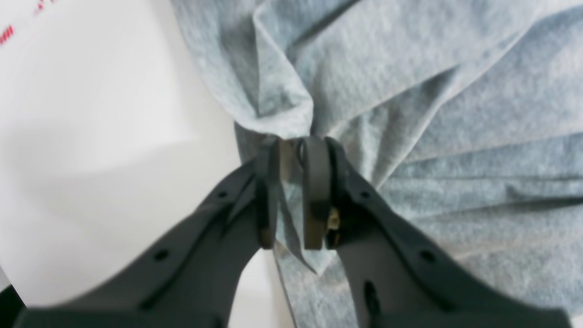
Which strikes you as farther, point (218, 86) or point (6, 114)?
point (6, 114)

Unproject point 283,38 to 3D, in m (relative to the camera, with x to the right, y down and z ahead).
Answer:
(-0.004, -0.063, 0.133)

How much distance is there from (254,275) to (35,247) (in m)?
0.212

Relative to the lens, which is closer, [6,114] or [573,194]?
[573,194]

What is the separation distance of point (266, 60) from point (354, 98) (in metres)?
0.048

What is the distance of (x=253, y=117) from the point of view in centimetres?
14.0

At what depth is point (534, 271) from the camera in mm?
146

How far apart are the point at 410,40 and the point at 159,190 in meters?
0.181

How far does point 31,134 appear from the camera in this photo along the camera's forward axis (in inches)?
7.85

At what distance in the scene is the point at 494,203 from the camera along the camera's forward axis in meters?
0.141

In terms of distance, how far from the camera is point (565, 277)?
0.144 metres

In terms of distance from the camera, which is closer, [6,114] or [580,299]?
[580,299]

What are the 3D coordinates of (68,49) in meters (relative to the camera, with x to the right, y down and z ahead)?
(-0.144, -0.074, 0.171)

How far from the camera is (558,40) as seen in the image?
0.389 ft

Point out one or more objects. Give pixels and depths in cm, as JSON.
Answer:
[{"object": "t-shirt", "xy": [418, 113], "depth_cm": 12.9}]

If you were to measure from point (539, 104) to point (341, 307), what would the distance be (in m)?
0.159

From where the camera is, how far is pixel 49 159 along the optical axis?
0.203m

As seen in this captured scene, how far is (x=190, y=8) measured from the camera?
137 mm
